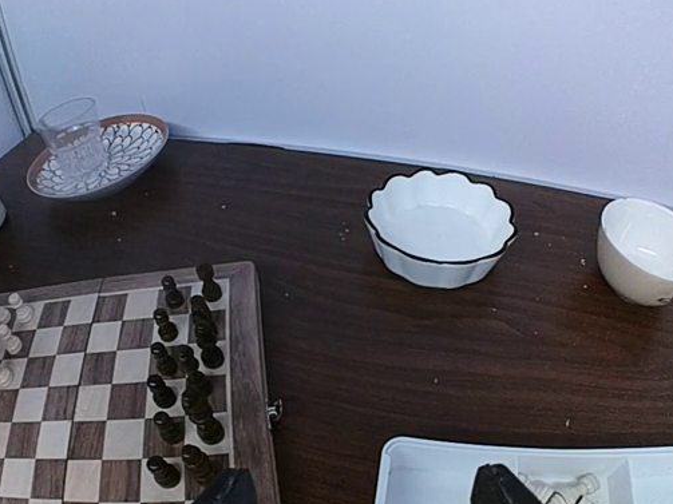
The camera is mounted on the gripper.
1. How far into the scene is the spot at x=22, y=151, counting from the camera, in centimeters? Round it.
about 65 cm
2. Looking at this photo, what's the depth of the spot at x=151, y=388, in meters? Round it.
about 0.28 m
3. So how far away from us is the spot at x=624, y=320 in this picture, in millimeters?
about 356 mm
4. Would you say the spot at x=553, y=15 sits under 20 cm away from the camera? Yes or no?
no
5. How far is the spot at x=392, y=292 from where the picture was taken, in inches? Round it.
about 16 in
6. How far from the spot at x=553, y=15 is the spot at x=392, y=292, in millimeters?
about 350 mm
